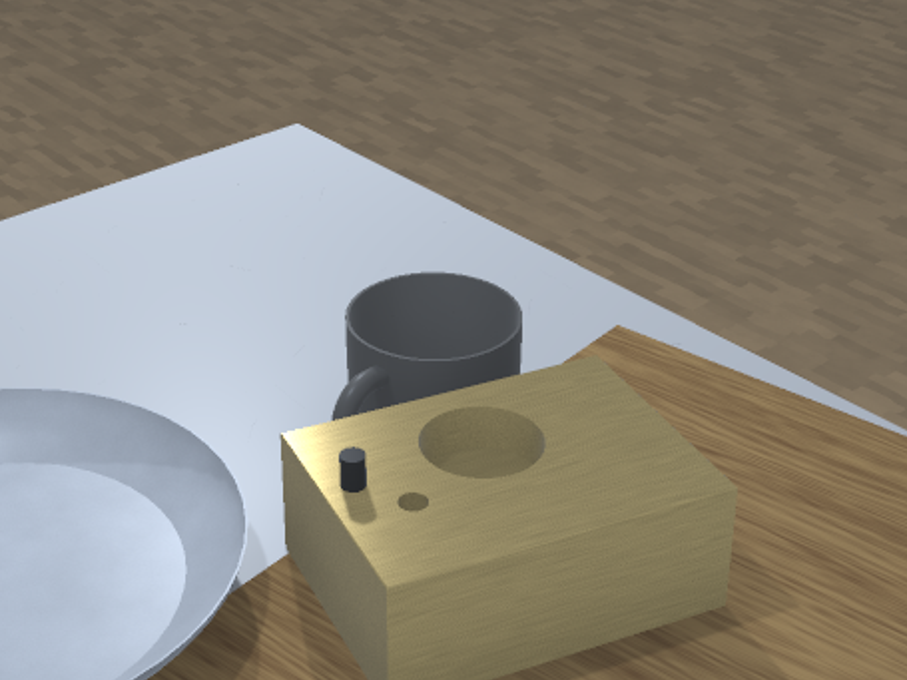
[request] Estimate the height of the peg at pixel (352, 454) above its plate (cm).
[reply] 1.4 cm
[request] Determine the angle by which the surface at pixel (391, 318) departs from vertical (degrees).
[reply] 1 deg
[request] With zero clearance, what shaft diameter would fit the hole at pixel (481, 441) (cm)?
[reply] 4.9 cm
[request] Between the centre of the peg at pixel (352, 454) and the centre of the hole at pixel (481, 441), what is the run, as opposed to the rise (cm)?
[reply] 5.7 cm
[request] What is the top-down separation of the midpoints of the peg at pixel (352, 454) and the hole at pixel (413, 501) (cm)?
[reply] 2.5 cm
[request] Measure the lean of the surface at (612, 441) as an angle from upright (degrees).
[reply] 90 deg
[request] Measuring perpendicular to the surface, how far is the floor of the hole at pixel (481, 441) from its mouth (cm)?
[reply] 2.0 cm
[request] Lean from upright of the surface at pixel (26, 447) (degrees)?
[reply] 60 deg
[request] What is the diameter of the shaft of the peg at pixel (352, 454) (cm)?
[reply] 1.0 cm
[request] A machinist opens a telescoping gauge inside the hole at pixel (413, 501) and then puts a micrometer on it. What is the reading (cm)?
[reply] 1.2 cm
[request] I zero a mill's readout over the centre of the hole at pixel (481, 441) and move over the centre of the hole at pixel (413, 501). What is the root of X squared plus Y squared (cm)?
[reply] 4.8 cm
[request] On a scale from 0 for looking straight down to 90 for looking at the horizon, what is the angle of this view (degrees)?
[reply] 59 deg
